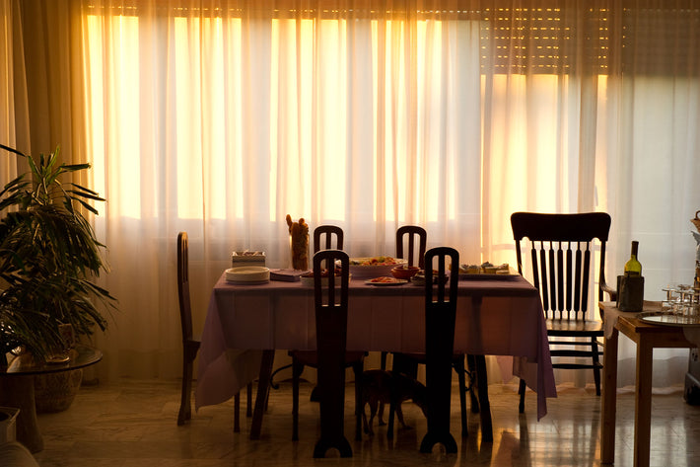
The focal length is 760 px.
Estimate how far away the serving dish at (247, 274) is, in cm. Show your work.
Endpoints: (224, 275), (270, 275)
True span ≈ 22.7 cm
Apparent span = 270 - 224 = 46 px
Distance from the camera = focal length · true span / apparent span = 760 · 22.7 / 46 = 375.0 cm
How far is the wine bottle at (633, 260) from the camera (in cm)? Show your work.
Endpoints: (636, 240), (632, 275)
True span ≈ 15.0 cm
Apparent span = √((636 - 632)² + (275 - 240)²) = 35 px
Distance from the camera = focal length · true span / apparent span = 760 · 15.0 / 35 = 325.7 cm
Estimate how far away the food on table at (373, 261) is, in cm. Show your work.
Endpoints: (350, 261), (396, 261)
True span ≈ 25.4 cm
Apparent span = 396 - 350 = 46 px
Distance from the camera = focal length · true span / apparent span = 760 · 25.4 / 46 = 419.7 cm
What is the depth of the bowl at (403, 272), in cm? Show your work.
Endpoints: (391, 268), (419, 272)
True span ≈ 13.9 cm
Apparent span = √((419 - 391)² + (272 - 268)²) = 28 px
Distance from the camera = focal length · true span / apparent span = 760 · 13.9 / 28 = 377.3 cm
